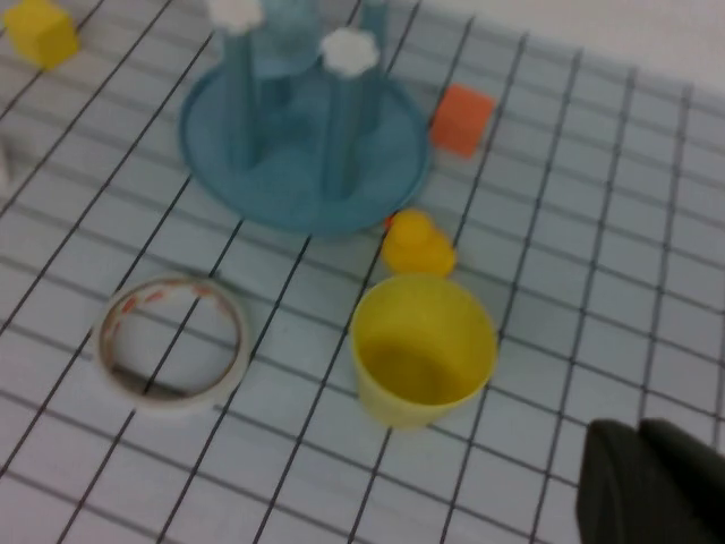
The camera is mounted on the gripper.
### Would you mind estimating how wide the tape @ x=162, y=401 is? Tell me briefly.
Approximately 3.6 inches.

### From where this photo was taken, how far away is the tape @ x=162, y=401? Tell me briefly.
Approximately 15.8 inches.

